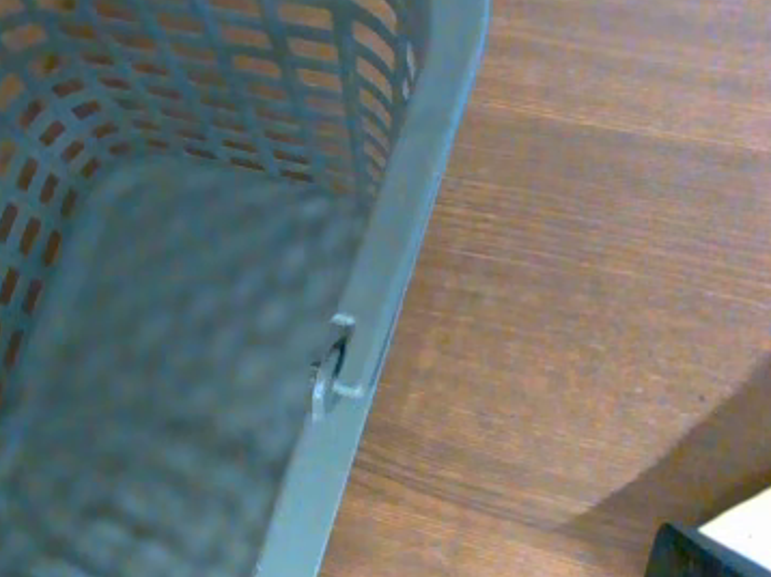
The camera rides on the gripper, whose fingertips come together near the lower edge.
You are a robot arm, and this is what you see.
The axial distance from the jaws to the grey basket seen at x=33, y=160 is 386 mm.
The side of the gripper that the grey basket is on is the left.
